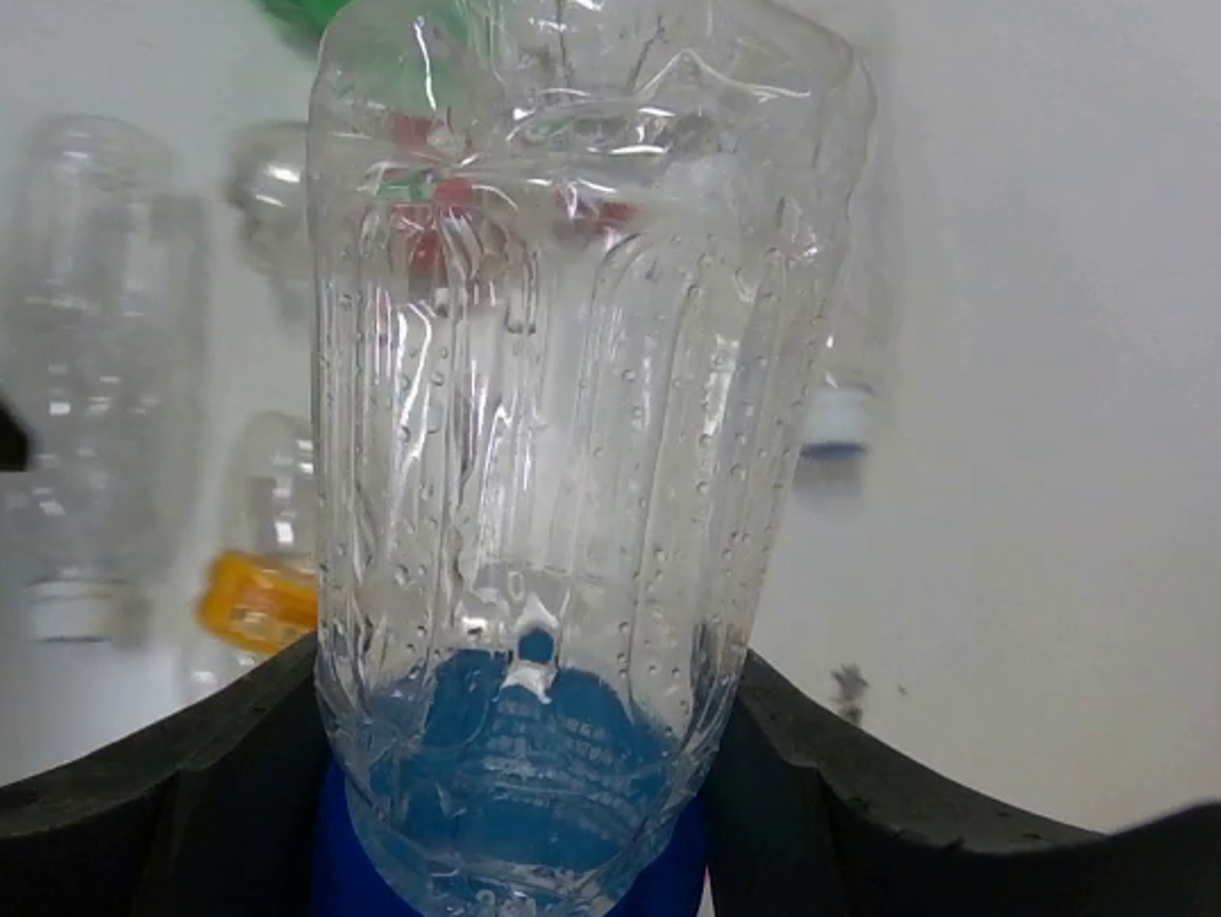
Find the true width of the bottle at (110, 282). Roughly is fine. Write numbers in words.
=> three inches
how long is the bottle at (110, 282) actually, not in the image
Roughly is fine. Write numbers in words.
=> nine inches
